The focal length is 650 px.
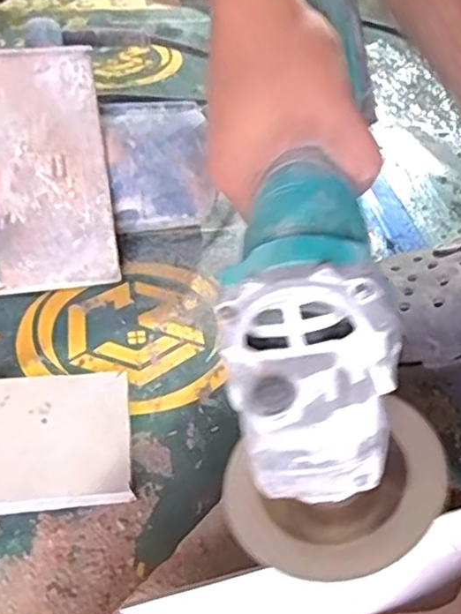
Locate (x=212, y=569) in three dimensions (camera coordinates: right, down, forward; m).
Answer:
(-0.009, 0.126, 0.294)

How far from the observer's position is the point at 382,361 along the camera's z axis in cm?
25.1

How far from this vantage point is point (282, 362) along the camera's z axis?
0.254 meters

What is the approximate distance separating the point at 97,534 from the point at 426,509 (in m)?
0.193

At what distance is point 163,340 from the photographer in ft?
1.570

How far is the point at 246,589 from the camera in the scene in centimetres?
26.1

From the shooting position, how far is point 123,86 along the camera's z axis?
31.69 inches

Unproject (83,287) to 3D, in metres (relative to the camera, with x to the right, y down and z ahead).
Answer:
(-0.117, -0.011, 0.522)

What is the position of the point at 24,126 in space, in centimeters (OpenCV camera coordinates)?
(-15.2, -12.9, 50.3)

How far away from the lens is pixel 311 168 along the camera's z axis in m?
0.310

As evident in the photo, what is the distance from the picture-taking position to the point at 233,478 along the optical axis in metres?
0.297

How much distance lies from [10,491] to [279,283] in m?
0.225

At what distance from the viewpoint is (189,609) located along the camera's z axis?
0.264 metres

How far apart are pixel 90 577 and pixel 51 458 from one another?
8.1cm

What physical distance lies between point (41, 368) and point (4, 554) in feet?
0.461

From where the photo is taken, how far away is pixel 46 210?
1.675 ft
